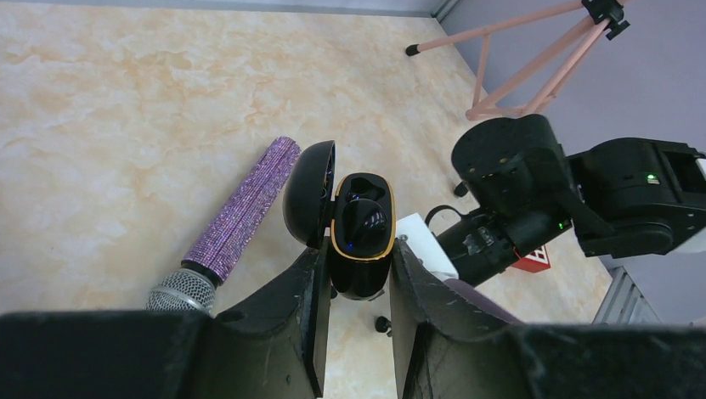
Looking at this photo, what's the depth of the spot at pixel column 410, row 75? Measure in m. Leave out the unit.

0.692

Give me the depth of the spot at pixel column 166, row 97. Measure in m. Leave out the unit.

0.405

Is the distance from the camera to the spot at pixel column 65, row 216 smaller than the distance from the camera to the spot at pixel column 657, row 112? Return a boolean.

True

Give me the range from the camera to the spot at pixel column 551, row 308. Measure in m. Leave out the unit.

0.606

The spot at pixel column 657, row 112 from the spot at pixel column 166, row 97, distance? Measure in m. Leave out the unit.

0.828

